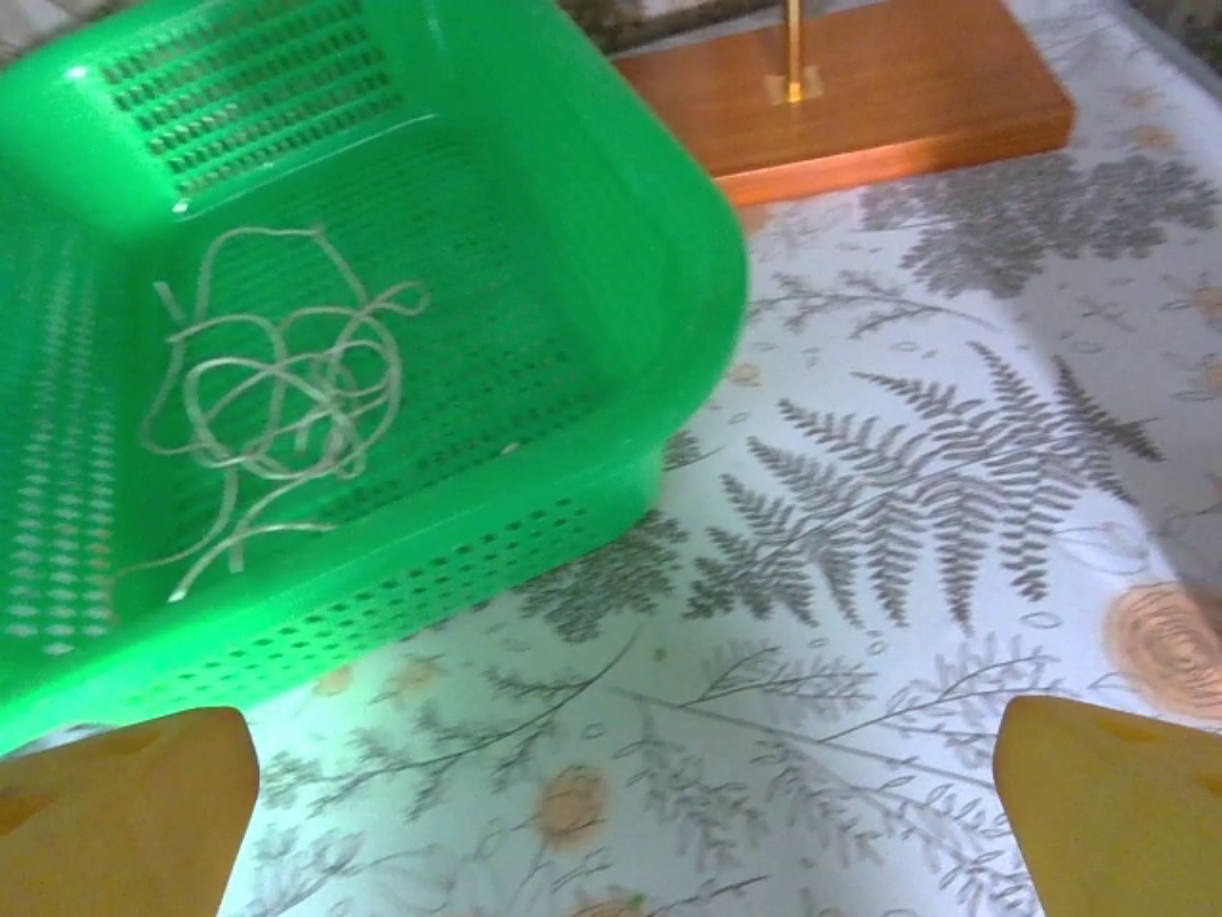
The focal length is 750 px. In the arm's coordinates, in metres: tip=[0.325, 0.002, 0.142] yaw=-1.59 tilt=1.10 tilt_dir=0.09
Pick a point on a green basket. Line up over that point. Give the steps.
Green basket: at (650, 213)
Spot straight below the gripper: (730, 882)
Gap right in the image ≈ 0.004 m
Gap up in the image ≈ 0.152 m
Image right, in the arm's axes = (cos(yaw), sin(yaw)) = (cos(-1.59), sin(-1.59)) = (-0.019, -1.000)
Image up, in the arm's axes = (-sin(yaw), cos(yaw)) = (1.000, -0.019)
Move = gap right × image right + gap up × image up = 0.004 × (-0.019, -1.000) + 0.152 × (1.000, -0.019) = (0.152, -0.007) m
Goal = tip + move = (0.325, 0.002) + (0.152, -0.007) = (0.477, -0.005) m
Distance to move = √(0.152² + (-0.007)²) = 0.152 m
Lined up already (within 0.02 m)? 0.152 ≥ 0.02, so no
